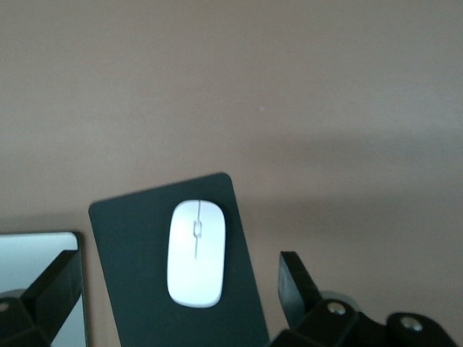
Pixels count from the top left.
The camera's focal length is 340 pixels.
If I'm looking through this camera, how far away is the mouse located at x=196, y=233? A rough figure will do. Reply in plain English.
Depth: 35 cm.
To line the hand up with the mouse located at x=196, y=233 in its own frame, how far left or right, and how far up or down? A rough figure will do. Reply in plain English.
Move the gripper 1 cm to the right and 5 cm down.
